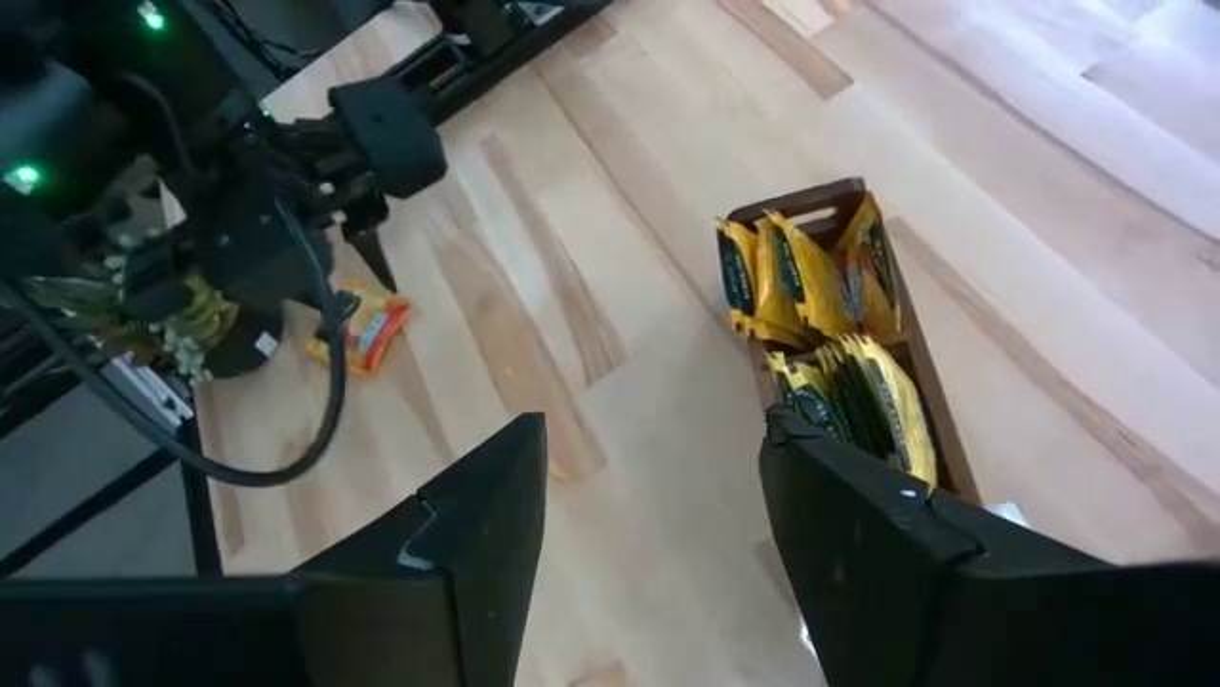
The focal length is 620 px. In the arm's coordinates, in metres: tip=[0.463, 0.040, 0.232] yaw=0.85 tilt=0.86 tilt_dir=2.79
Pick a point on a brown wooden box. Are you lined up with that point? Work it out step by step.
Brown wooden box: at (820, 208)
Going straight down, the gripper lands at: (809, 557)
Offset right in the picture ≈ 0.032 m
Offset up in the picture ≈ 0.160 m
Picture right, in the arm's axes = (cos(yaw), sin(yaw)) = (cos(0.85), sin(0.85)) = (0.660, 0.751)
Picture up, in the arm's axes = (-sin(yaw), cos(yaw)) = (-0.751, 0.660)
Move = offset right * picture right + offset up * picture up = 0.032 * (0.660, 0.751) + 0.160 * (-0.751, 0.660) = (-0.099, 0.130) m
Goal = tip + move = (0.463, 0.040) + (-0.099, 0.130) = (0.364, 0.170) m
Distance to move = sqrt((-0.099)^2 + 0.130^2) = 0.163 m
Lined up (within 0.02 m)? 0.163 >= 0.02, so no
